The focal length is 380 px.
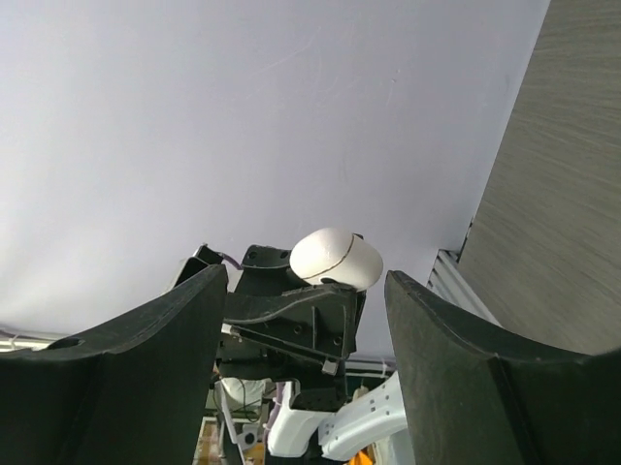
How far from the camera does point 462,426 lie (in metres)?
0.075

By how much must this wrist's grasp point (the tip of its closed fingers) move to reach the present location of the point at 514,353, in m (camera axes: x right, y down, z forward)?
(0.039, 0.004, -0.082)

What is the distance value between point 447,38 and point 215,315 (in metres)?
0.612

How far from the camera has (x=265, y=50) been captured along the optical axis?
0.576 meters

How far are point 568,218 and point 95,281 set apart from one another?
770 millimetres

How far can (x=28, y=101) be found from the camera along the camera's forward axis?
57.4 centimetres

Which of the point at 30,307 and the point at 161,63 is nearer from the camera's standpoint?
the point at 161,63

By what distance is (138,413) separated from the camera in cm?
7.5

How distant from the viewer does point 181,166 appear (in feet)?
2.091

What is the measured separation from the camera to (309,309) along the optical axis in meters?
0.242

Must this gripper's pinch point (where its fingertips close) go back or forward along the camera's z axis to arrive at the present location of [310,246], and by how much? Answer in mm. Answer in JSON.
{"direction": "forward", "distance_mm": 56}

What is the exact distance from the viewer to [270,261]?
0.294 metres

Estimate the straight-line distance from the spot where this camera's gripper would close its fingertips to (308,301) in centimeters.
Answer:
8.7

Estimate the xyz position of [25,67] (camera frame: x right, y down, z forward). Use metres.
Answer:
(-0.422, -0.243, 0.554)

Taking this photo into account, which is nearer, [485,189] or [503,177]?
[503,177]

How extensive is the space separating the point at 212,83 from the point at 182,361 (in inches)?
22.36

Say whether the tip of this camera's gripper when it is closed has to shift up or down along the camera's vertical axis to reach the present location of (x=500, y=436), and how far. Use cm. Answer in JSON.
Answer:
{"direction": "down", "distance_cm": 1.7}

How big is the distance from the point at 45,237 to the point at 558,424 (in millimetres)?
802

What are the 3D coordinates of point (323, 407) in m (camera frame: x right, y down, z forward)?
(0.012, 0.188, 0.406)

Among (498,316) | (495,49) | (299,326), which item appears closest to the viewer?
(299,326)

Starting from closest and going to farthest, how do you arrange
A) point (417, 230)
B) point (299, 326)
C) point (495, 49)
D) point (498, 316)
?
point (299, 326)
point (498, 316)
point (495, 49)
point (417, 230)

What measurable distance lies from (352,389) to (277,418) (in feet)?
1.139

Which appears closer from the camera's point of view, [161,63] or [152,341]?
[152,341]

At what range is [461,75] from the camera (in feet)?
2.002

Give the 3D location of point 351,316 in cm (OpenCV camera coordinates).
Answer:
(2.4, 5.1, 23.0)

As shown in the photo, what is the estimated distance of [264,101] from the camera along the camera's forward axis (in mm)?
606

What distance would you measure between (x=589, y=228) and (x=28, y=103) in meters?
0.779
